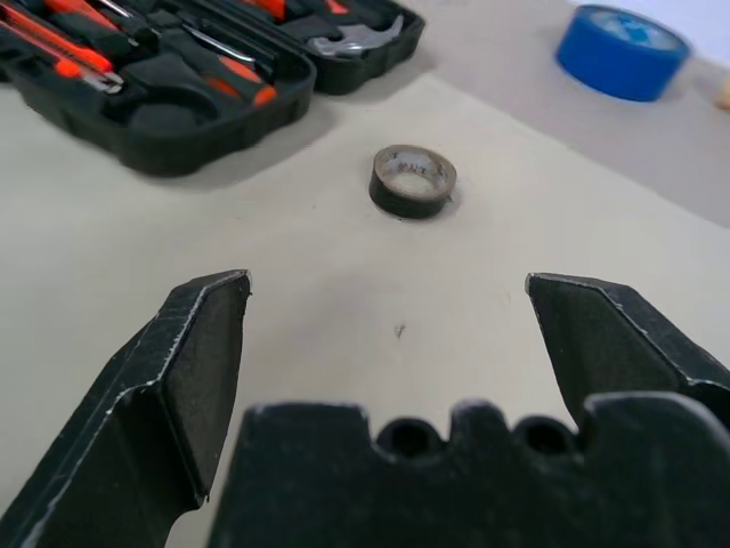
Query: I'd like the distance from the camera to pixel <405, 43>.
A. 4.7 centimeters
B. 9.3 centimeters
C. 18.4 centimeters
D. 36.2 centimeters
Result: D.
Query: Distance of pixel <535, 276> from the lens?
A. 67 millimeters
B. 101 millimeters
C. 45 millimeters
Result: B.
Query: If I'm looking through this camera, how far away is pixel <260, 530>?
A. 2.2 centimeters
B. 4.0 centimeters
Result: B.
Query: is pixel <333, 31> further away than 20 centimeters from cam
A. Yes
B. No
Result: A.
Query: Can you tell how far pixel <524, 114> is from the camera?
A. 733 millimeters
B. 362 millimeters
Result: B.
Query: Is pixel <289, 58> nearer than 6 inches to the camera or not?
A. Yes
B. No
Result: B.
